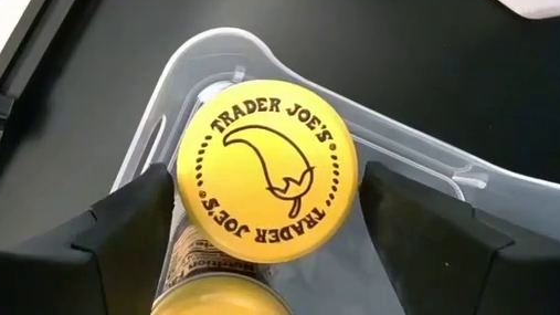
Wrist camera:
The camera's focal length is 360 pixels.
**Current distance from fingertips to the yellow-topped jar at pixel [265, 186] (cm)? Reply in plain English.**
The separation between the fingertips and the yellow-topped jar at pixel [265, 186] measures 1.7cm.

